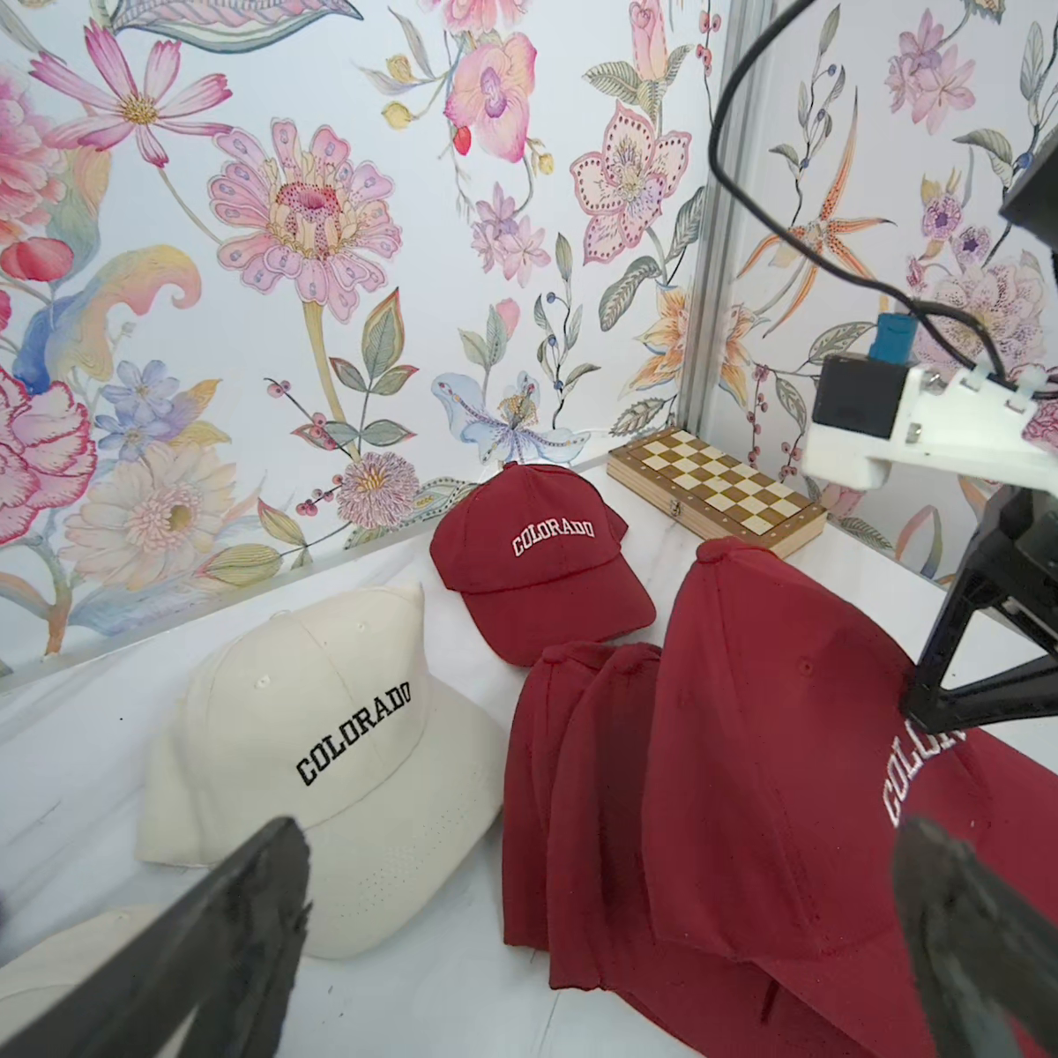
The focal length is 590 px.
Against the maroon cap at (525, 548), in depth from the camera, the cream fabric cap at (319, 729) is closer.
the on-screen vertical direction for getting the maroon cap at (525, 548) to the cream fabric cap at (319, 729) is down
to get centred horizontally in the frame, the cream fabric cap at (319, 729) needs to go right.
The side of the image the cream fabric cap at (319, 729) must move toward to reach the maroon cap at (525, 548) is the right.
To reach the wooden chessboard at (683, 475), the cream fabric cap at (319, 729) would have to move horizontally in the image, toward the right.
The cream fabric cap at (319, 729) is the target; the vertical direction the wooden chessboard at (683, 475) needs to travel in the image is down.
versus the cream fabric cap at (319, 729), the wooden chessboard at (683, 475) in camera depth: farther
